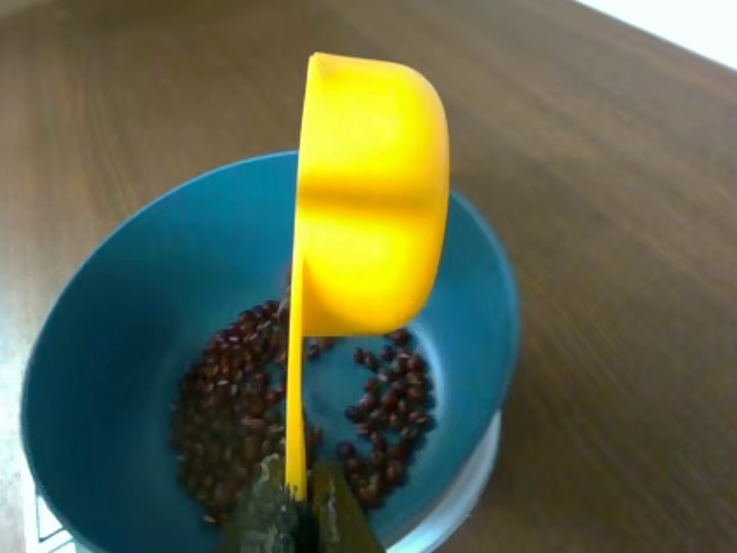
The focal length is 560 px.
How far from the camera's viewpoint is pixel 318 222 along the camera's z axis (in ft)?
0.370

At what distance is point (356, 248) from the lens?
115 mm

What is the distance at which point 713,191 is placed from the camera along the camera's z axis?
331mm

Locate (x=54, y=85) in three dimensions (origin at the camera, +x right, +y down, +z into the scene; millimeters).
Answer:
(-339, -207, 573)

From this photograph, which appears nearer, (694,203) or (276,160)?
(276,160)

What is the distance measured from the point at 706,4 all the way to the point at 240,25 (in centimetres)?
41.2

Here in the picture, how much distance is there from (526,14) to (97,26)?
50.2cm

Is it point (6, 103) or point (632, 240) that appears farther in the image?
point (6, 103)

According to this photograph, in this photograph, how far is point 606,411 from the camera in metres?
0.257

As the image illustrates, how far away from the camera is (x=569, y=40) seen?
0.453 metres

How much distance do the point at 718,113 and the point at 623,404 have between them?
0.220 metres

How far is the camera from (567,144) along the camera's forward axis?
1.230ft

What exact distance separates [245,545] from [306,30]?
1.830 feet

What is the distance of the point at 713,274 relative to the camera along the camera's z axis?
296mm

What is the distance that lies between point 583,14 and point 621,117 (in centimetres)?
13.9

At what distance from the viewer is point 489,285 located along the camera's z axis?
0.632 ft

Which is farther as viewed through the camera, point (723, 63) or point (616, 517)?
point (723, 63)

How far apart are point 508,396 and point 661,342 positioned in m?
0.075

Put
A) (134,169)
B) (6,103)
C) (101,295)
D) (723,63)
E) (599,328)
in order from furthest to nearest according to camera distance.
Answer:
(6,103) > (134,169) > (723,63) > (599,328) > (101,295)

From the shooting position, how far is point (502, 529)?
0.759 ft

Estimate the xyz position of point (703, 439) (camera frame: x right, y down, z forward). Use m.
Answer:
(0.136, 0.067, 0.244)

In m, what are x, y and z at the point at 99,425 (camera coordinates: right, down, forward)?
(-0.102, 0.057, 0.204)

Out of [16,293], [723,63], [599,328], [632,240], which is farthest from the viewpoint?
[723,63]
